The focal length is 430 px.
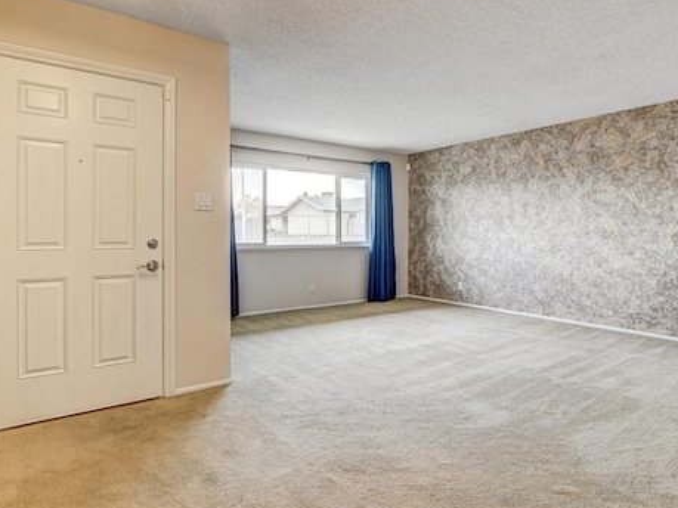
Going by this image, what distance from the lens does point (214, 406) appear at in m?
2.74

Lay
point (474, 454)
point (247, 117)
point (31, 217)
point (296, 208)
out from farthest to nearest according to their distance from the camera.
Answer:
point (296, 208), point (247, 117), point (31, 217), point (474, 454)

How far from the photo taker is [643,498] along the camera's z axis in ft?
5.63

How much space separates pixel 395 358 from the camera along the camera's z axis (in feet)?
12.2

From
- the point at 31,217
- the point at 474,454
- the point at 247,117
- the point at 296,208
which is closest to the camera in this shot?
the point at 474,454

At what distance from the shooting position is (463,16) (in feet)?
8.16

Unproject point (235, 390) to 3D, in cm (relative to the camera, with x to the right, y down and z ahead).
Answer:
(-69, 92, 301)

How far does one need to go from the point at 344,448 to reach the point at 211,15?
2583 mm

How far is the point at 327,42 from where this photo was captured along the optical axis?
2.89 m

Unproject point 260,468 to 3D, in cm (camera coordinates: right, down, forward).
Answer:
(-35, 97, 204)

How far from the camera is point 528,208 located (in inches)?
209

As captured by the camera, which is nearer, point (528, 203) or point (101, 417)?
point (101, 417)

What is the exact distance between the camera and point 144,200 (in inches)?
109

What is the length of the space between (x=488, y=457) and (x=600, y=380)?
1563 millimetres

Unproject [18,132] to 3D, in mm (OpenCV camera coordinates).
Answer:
(-1732, -671, 2428)

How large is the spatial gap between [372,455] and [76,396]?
5.81 ft

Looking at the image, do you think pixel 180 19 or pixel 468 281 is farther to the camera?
pixel 468 281

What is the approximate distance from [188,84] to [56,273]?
1410mm

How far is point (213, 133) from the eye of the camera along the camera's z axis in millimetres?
2980

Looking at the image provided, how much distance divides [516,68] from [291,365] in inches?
118

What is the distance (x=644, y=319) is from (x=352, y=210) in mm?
4075

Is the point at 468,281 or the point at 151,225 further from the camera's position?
the point at 468,281

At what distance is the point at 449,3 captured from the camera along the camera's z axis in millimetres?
2349
